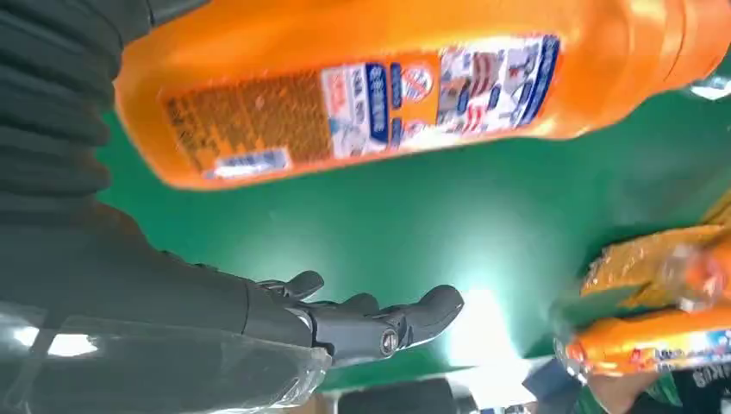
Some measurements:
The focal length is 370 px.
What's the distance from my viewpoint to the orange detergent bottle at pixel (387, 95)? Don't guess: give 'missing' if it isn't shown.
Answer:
14.7 centimetres.
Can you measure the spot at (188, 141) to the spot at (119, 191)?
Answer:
14.8 centimetres.
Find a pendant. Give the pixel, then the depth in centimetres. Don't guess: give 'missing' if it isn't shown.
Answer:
missing
